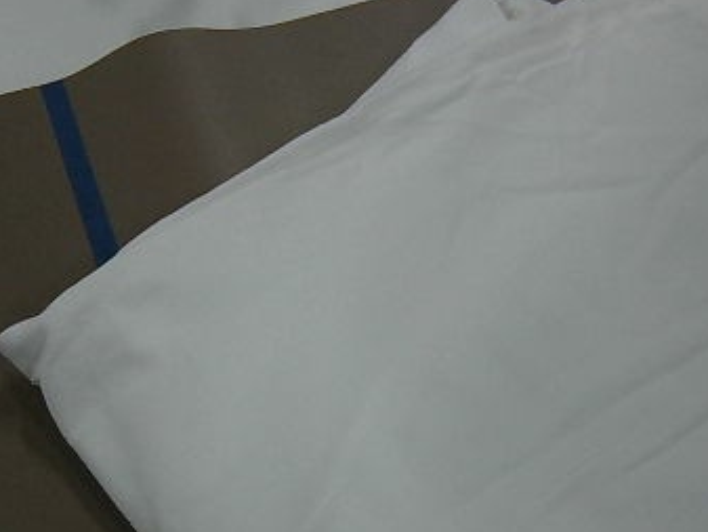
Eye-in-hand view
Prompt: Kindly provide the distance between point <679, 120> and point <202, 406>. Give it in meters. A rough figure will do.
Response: approx. 0.23 meters

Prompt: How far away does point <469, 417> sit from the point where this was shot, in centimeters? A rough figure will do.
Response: approx. 34 centimeters

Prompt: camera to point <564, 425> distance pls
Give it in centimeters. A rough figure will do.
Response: approx. 34 centimeters

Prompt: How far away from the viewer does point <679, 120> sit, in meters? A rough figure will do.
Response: approx. 0.42 meters

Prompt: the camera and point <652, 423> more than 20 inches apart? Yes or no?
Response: no

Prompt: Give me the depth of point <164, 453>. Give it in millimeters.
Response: approx. 313 millimeters

